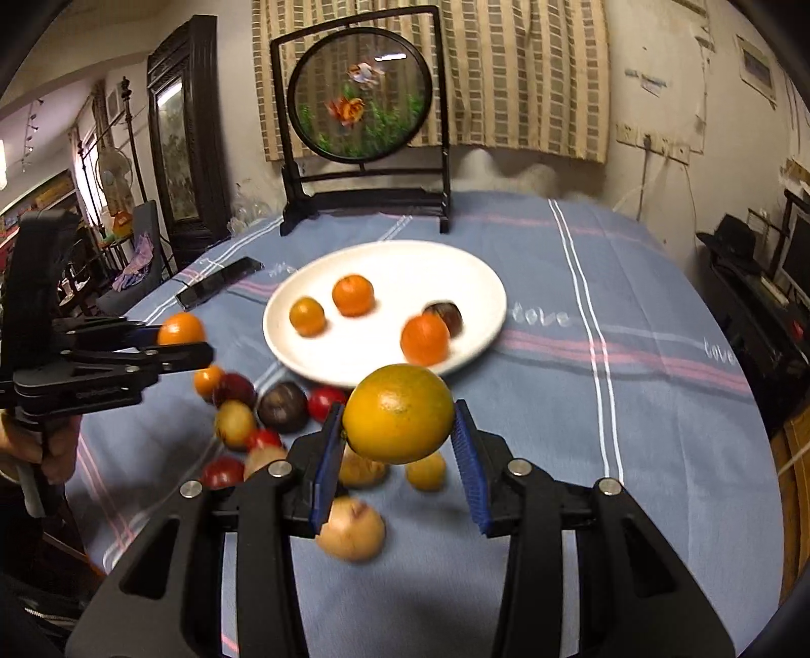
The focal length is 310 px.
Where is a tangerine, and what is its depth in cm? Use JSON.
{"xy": [426, 334], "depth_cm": 25.3}
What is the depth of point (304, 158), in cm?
125.6
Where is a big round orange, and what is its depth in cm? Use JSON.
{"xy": [184, 327], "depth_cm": 17.2}
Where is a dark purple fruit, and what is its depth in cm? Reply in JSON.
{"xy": [282, 407], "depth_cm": 22.8}
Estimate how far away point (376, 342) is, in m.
0.31
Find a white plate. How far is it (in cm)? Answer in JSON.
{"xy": [409, 275], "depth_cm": 39.6}
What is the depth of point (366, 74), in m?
0.43
